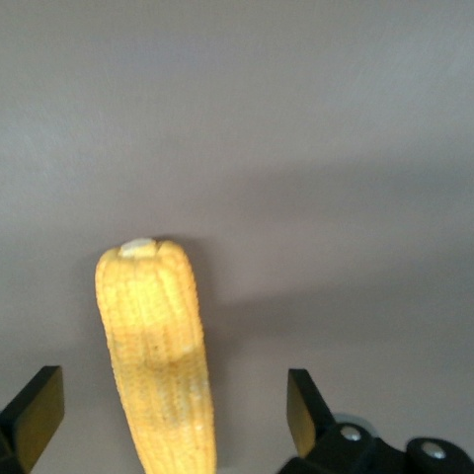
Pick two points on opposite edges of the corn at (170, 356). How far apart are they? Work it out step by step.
Physical size ~ 4.7 cm
Endpoints: (112, 366), (205, 351)
Size in the image = sqrt((205 - 112)**2 + (366 - 351)**2) = 94 px
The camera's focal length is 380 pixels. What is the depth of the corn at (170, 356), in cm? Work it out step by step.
Depth = focal length * physical size / size in the image = 380 * 4.7 / 94 = 19.0 cm
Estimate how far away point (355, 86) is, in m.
0.199
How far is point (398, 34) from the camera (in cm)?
19.4
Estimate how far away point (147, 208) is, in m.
0.213
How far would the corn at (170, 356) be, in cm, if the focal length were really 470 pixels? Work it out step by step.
Depth = focal length * physical size / size in the image = 470 * 4.7 / 94 = 23.5 cm
